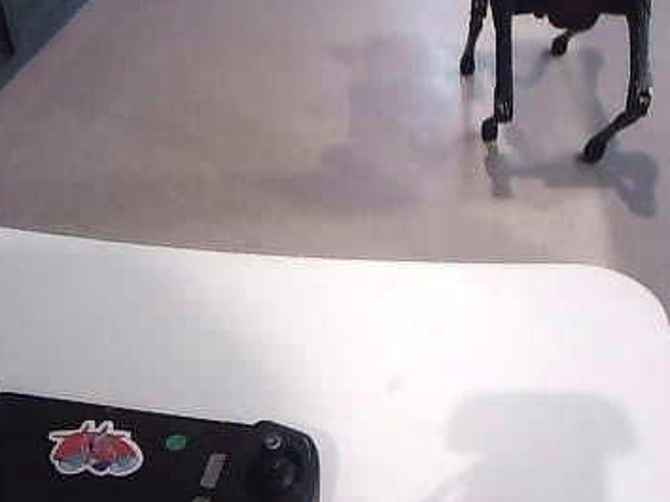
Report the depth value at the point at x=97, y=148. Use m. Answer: 2.04 meters
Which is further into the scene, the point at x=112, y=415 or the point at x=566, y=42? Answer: the point at x=566, y=42
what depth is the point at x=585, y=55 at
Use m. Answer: 2.39 meters
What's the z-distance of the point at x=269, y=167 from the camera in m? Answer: 1.97 meters
